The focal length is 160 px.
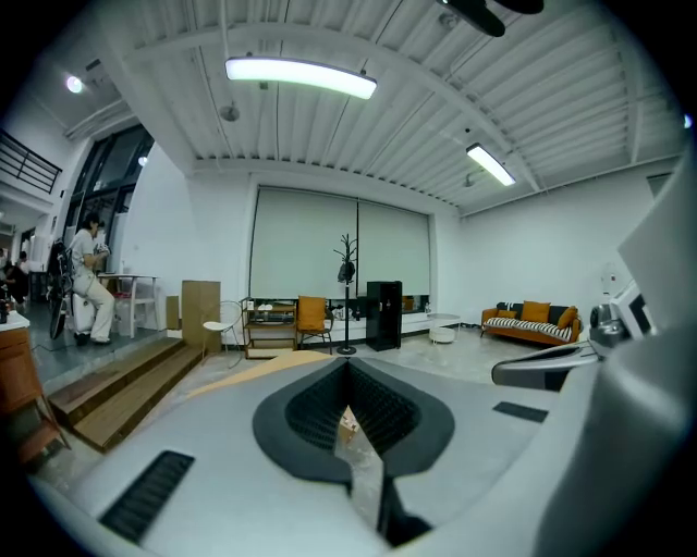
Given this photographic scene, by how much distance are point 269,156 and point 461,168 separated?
10.166 ft

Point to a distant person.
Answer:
(87, 286)

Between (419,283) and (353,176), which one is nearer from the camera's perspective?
(353,176)

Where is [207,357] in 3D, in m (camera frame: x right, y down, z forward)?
(-1.834, 1.042, 1.677)

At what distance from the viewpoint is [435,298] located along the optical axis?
3.262 m

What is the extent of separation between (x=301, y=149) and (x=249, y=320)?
2.652 metres

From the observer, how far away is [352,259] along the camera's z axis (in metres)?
2.833

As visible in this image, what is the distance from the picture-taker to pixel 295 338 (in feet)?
6.600

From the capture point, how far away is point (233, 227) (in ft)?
6.761

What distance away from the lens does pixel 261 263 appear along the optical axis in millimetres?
2369

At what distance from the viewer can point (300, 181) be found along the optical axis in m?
2.394

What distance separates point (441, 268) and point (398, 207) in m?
1.595

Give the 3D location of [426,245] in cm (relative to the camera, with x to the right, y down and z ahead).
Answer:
(176.6, -74.2, 340.5)

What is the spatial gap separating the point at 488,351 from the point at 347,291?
2.382 metres

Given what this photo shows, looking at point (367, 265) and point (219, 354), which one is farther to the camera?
point (367, 265)

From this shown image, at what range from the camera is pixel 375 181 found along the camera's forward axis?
270.4cm

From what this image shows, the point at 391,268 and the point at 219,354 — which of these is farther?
the point at 391,268

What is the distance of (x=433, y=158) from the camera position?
2.040 m
